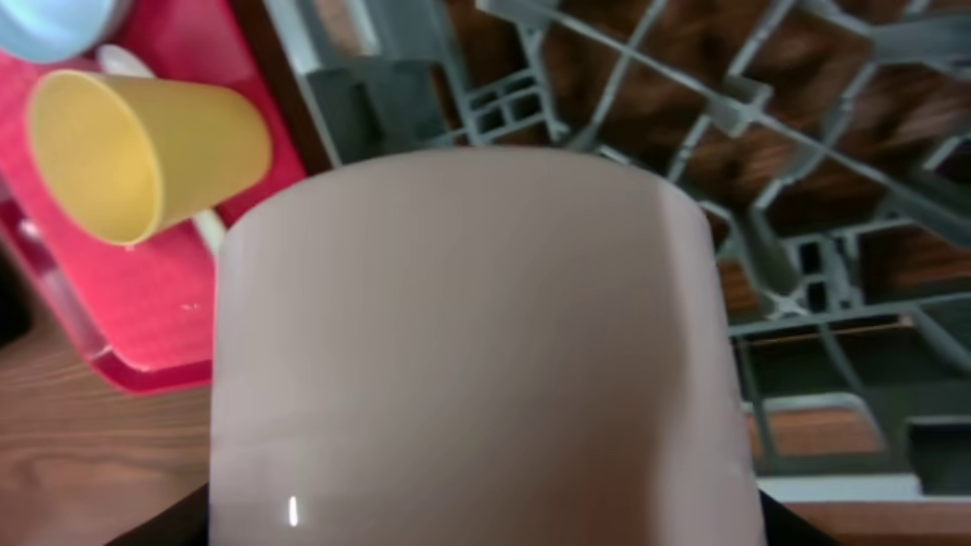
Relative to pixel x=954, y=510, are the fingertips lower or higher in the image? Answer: higher
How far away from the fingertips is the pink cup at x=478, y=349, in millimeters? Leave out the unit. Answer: 50
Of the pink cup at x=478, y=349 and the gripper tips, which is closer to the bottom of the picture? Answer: the gripper tips
